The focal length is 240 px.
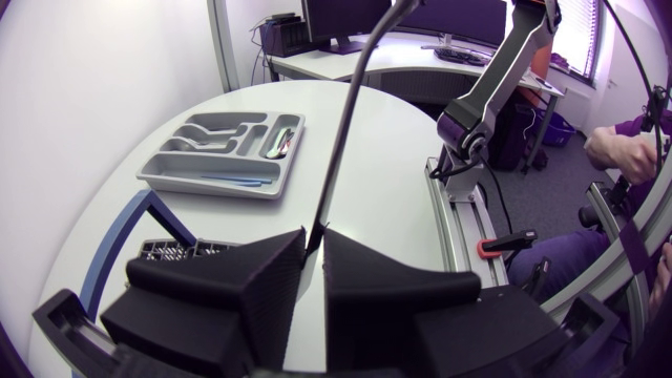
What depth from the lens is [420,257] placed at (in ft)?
1.06

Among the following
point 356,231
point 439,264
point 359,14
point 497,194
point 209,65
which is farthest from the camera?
point 497,194

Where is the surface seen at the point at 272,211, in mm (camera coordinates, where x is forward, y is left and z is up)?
(407, 94, -71)

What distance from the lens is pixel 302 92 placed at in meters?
0.80

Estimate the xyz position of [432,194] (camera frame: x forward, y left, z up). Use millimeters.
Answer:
(403, -193, -43)

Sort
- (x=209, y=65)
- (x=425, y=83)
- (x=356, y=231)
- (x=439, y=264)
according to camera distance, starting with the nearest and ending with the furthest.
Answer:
(x=439, y=264) < (x=356, y=231) < (x=209, y=65) < (x=425, y=83)

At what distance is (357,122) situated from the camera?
62.4cm

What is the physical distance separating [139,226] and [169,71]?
0.70 meters

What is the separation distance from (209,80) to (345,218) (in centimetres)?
107.7

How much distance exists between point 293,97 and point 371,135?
34.6cm

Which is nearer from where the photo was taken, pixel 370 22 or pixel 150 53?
pixel 150 53

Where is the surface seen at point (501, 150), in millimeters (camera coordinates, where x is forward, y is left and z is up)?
(1369, -1258, 149)

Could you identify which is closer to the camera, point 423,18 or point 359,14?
point 359,14

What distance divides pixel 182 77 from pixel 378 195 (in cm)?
96.4

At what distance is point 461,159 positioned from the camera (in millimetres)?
333

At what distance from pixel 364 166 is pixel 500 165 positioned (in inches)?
61.60

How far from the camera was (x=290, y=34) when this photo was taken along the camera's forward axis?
1161 millimetres

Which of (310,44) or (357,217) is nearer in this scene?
(357,217)

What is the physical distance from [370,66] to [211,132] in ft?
2.60

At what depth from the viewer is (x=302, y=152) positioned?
532 mm

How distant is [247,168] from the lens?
0.47 m

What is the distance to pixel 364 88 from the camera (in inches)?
31.63

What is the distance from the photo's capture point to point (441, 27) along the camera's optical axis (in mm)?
1319
